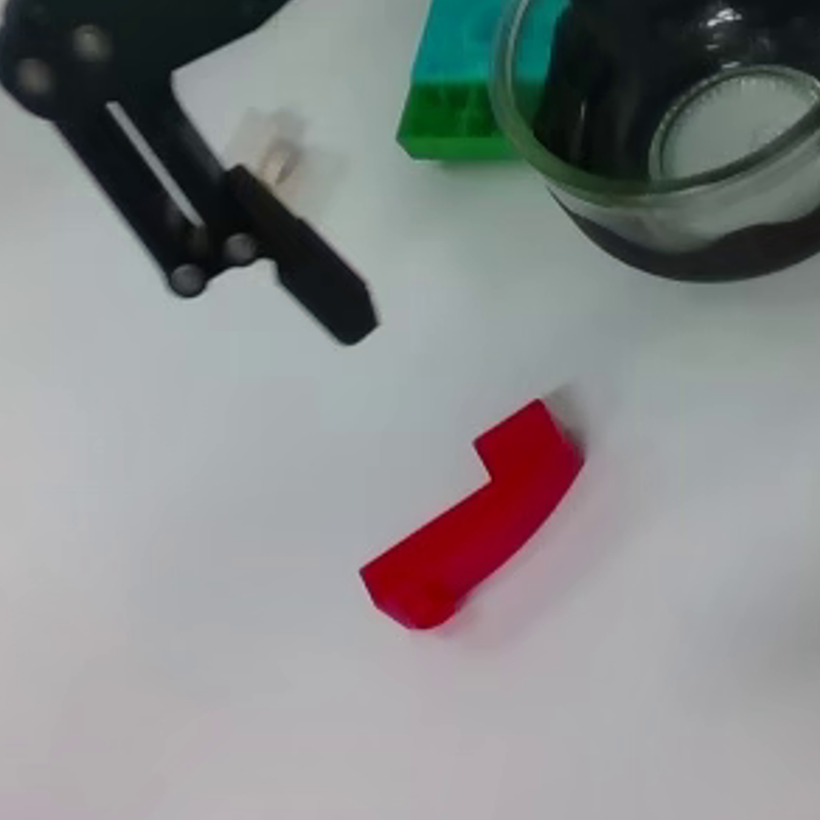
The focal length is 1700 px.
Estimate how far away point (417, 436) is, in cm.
35.4
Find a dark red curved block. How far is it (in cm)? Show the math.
Pixel: (425, 574)
Endpoints: (391, 614), (558, 428)
Size in the image = √((558 − 391)² + (614 − 428)²) = 250 px
True size ≈ 4.7 cm
Depth = focal length × true size ÷ size in the image = 1700 × 4.7 ÷ 250 = 32.0 cm
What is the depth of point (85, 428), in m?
0.394
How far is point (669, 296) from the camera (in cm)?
34.5
